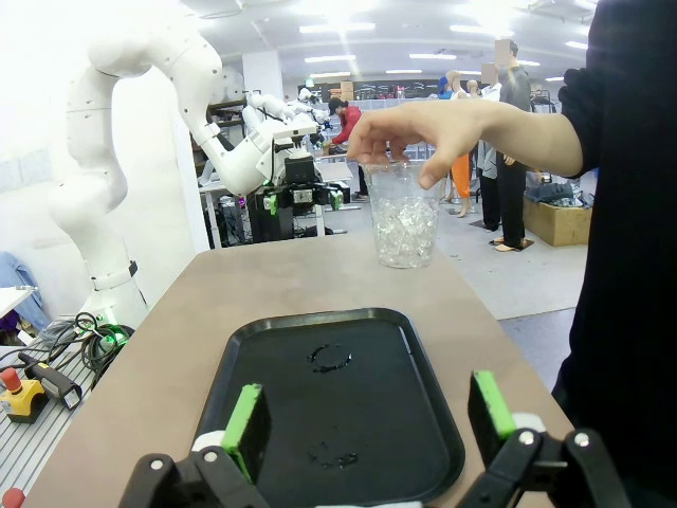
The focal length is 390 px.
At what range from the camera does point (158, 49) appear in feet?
2.067

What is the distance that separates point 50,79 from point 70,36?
25.7 cm

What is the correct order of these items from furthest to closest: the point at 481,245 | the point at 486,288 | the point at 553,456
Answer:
the point at 481,245 > the point at 486,288 > the point at 553,456

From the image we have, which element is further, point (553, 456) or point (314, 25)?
point (314, 25)

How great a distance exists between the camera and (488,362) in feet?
1.364

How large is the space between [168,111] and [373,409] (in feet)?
5.752

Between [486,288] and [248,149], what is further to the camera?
[486,288]

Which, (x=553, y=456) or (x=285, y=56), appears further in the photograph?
(x=285, y=56)

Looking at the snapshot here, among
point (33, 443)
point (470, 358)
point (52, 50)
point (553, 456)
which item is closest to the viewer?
point (553, 456)

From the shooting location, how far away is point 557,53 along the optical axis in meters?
4.929

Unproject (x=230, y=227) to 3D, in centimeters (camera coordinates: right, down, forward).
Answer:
(-102.3, -39.6, 378.1)

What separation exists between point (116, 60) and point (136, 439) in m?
0.694

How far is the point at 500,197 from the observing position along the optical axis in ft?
10.125

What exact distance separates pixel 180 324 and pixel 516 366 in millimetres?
513

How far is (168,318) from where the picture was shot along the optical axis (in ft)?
2.101

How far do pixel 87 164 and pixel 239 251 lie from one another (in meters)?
0.428

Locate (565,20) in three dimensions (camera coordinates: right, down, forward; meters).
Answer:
(3.302, -3.471, 3.926)

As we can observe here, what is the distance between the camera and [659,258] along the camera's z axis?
0.871 ft

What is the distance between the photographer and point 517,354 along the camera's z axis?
1.385 ft

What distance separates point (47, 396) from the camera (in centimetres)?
60.2

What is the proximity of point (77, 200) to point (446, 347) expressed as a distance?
28.02 inches

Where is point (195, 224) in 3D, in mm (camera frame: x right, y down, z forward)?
(-723, -219, 1950)

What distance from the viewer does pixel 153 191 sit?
1.780 m
